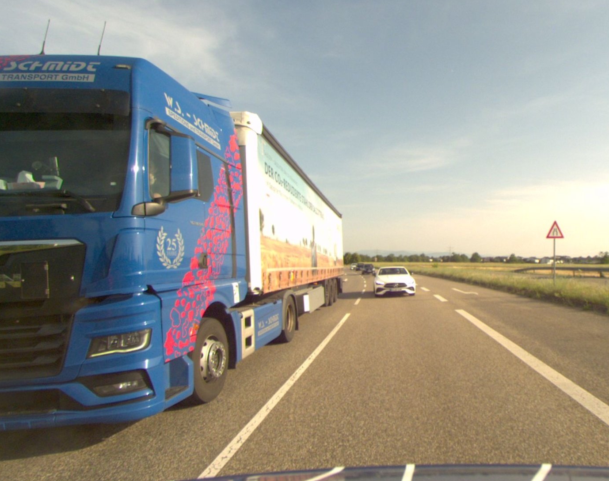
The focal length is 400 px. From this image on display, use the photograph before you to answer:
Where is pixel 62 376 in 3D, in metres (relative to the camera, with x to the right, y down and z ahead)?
(-1.87, 1.12, 3.84)

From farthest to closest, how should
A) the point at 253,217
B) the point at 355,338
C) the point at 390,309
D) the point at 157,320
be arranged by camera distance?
1. the point at 390,309
2. the point at 355,338
3. the point at 253,217
4. the point at 157,320

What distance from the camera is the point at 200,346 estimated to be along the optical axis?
5.06 metres

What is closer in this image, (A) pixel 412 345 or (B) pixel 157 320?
(B) pixel 157 320

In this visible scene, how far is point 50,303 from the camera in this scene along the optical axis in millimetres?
3875

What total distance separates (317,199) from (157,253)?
9.02 meters

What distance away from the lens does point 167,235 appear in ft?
14.6

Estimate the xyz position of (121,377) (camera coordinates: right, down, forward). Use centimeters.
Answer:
(-145, 116, 383)

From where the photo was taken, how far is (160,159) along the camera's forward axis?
4161 mm

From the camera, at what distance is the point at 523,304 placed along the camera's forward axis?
12.9 metres

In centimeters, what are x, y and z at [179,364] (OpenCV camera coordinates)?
(-117, 124, 441)

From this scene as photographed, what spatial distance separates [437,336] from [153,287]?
631 centimetres

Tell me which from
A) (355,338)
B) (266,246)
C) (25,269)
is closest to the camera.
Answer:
(25,269)

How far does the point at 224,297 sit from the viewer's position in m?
5.63

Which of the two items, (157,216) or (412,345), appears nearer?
(157,216)

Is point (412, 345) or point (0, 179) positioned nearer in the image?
point (0, 179)

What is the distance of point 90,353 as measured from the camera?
382cm

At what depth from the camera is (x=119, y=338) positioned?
3857 mm

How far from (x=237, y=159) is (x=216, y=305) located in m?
2.39

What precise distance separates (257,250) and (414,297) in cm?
1264

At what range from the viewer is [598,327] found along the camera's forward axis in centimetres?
792

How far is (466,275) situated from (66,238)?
92.9 ft

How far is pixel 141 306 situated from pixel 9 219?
1186mm
